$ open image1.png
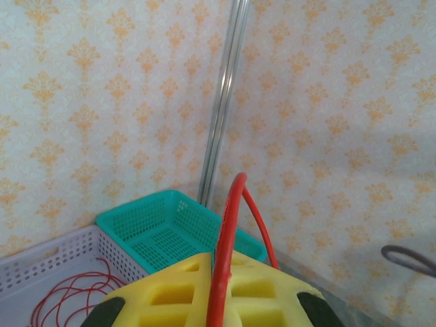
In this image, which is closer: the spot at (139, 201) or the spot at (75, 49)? The spot at (75, 49).
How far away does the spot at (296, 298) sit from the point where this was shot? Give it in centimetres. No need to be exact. Roughly 6 centimetres.
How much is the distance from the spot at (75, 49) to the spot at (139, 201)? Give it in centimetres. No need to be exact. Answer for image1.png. Roughly 40 centimetres.
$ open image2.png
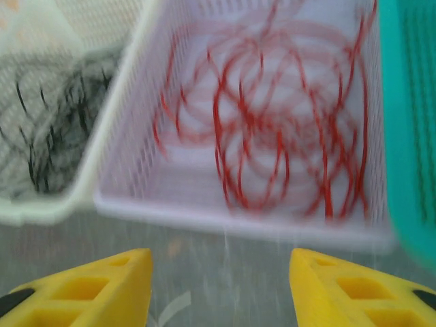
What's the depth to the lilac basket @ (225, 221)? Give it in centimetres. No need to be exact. Roughly 20 centimetres.
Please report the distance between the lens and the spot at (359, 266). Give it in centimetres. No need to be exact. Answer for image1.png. Roughly 69 centimetres.
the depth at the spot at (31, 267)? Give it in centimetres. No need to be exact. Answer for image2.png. Roughly 34 centimetres.
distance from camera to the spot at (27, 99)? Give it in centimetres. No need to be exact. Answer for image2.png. Roughly 41 centimetres.
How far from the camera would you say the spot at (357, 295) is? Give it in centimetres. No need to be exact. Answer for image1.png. Roughly 70 centimetres.
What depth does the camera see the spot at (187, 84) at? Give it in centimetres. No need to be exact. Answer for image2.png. Roughly 38 centimetres.
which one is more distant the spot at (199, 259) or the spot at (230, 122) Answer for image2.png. The spot at (230, 122).
